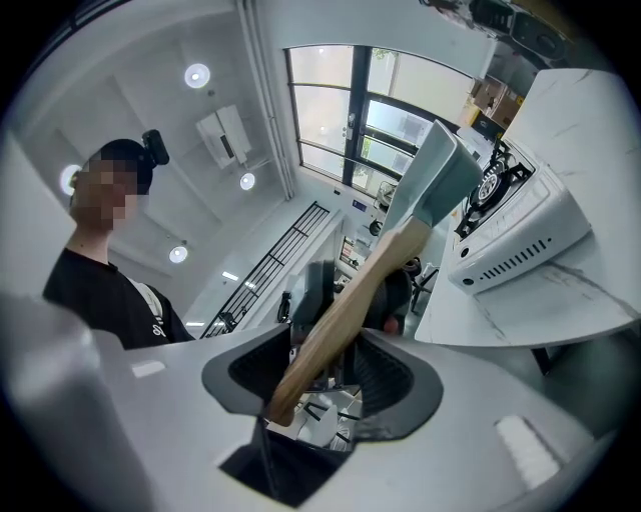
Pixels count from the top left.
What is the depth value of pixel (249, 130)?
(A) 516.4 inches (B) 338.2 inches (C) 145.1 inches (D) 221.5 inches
C
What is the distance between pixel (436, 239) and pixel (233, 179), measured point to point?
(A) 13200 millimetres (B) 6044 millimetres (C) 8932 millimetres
B
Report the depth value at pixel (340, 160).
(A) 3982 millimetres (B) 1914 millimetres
A
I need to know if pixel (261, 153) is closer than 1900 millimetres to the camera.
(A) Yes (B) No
B
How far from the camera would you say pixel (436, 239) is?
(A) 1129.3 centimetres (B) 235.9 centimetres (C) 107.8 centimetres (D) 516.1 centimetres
B
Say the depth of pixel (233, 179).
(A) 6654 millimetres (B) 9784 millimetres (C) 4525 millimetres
C
